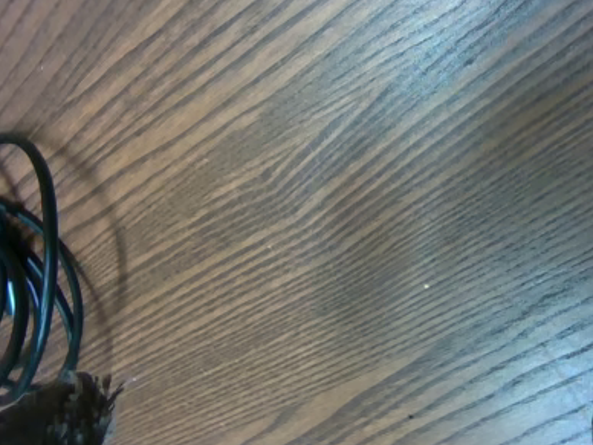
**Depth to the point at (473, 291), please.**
Approximately 174 millimetres.

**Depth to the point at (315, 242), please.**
Approximately 193 millimetres.

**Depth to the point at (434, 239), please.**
Approximately 174 millimetres.

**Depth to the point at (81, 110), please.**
Approximately 218 millimetres.

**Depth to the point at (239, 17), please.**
Approximately 178 millimetres.

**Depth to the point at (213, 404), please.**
Approximately 241 millimetres.

